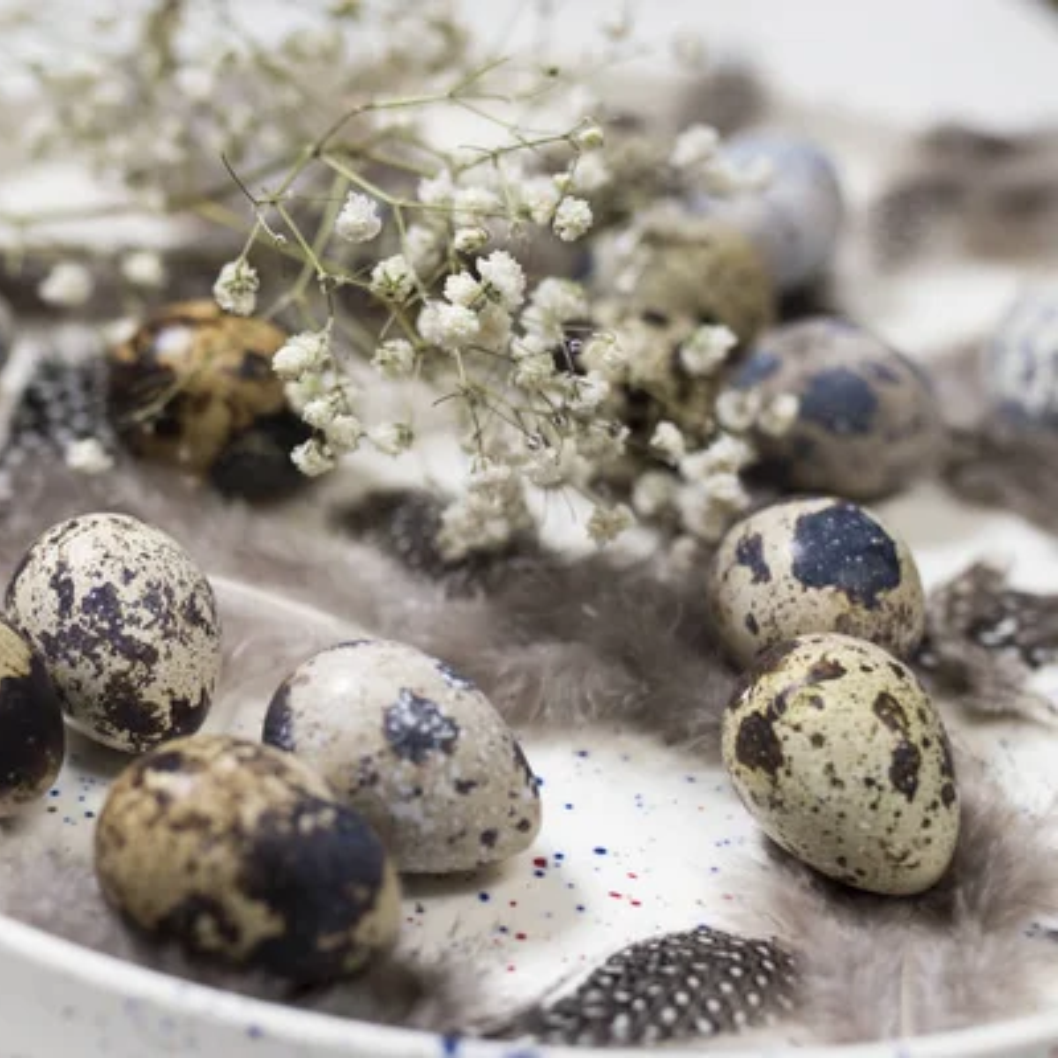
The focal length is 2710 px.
1. depth of the speckled quail egg @ <244, 860>
Measure in millimeters. Leave out the unit.
271
2. The speckled quail egg @ <244, 860> to the spot at <485, 752>, how far? Measure in millimeters. Leave out the unit.
36
3. Next, the distance between the spot at <808, 892> and the spot at <657, 826>. Measure in millimeters. Leave out the unit.
22
4. Give me the range from the camera to the spot at <808, 892>. Measure in millimeters. Leave out the unit.
303
5. How far does the spot at <657, 826> lie from the point of view of this shot? Measure in millimeters. Leave out the unit.
318
